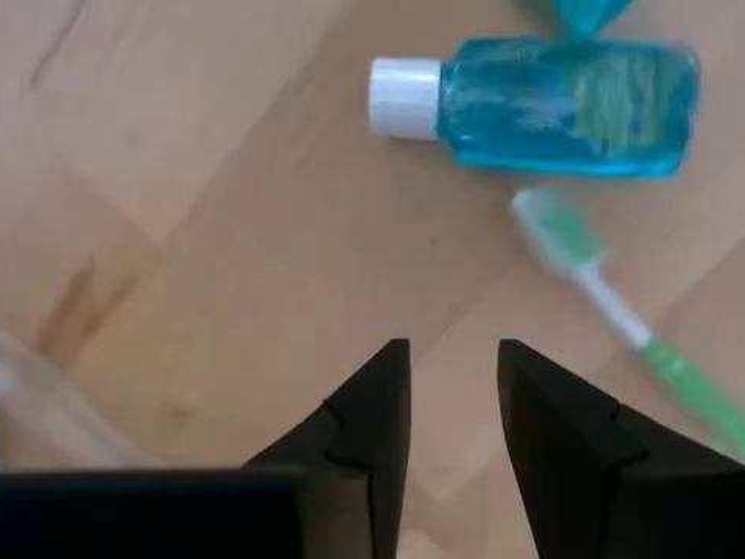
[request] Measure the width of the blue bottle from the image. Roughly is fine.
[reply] 4 centimeters.
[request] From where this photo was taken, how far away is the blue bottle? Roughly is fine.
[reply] 13 centimeters.
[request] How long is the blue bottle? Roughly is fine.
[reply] 9 centimeters.
